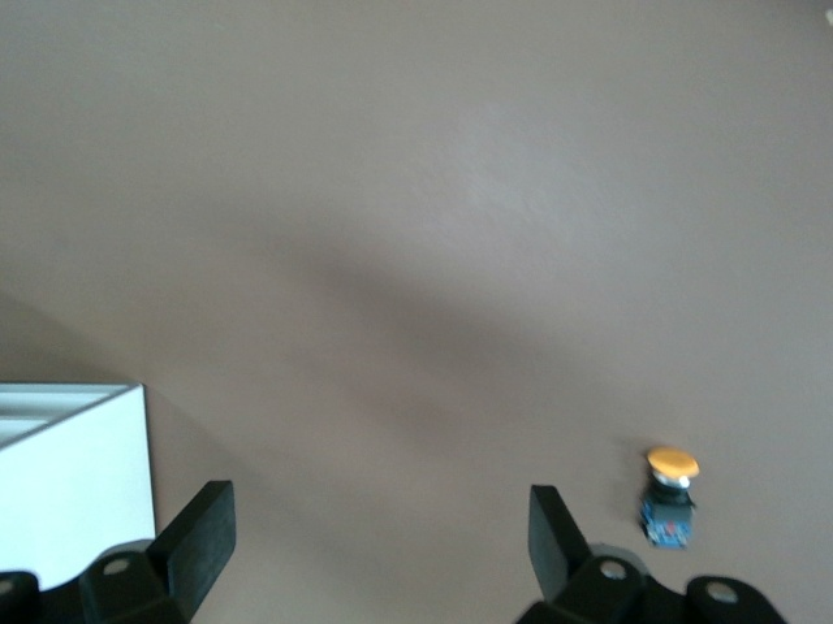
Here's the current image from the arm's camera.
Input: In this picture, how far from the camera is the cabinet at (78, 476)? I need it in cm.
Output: 40.4 cm.
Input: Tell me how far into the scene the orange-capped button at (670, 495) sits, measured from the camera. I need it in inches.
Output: 17.1 in.
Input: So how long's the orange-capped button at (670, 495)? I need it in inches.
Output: 3.4 in.
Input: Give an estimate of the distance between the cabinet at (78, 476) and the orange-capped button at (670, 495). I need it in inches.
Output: 19.5 in.
